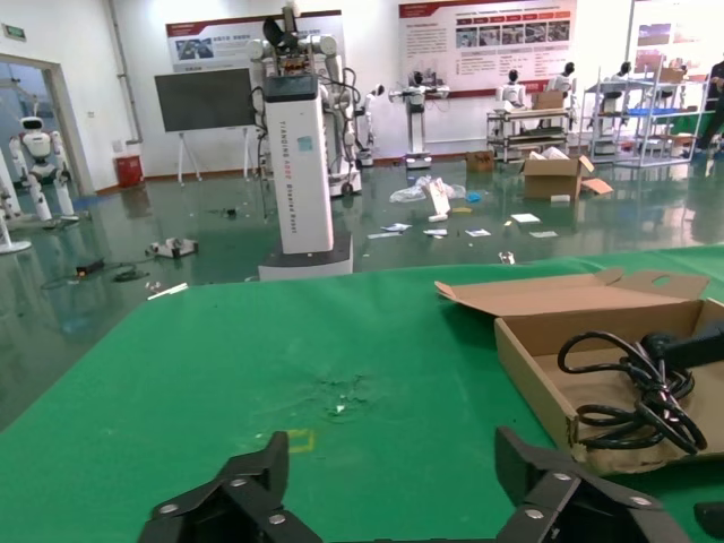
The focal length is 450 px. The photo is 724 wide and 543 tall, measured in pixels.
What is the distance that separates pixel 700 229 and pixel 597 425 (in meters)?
3.534

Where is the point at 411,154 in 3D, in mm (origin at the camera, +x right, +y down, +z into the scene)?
(704, -1548, 5983)

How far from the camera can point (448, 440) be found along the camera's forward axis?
0.403 metres

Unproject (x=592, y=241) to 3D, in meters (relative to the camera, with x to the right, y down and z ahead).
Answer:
(1.623, -0.193, 3.070)

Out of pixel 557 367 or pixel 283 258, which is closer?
pixel 557 367

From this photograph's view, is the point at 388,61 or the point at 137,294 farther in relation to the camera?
the point at 388,61

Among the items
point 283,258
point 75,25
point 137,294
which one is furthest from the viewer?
point 75,25

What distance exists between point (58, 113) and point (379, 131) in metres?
4.072

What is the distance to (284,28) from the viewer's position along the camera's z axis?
7.350 ft

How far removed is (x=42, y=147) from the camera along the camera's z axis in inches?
175.98

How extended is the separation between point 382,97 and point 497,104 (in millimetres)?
1557

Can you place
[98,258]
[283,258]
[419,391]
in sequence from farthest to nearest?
1. [98,258]
2. [283,258]
3. [419,391]

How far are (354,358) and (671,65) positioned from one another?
6316mm

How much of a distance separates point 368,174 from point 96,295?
3610 millimetres

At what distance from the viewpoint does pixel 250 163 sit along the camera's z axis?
20.217 ft

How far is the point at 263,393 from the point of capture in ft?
1.616

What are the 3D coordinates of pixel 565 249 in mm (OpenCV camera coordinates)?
(1388, -134, 2978)

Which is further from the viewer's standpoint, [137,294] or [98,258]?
[98,258]

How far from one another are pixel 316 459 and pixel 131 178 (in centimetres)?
687.8

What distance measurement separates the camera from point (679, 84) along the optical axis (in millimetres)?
4922

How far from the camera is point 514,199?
4.206m

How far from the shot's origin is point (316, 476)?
1.227ft

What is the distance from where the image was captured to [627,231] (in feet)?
10.505
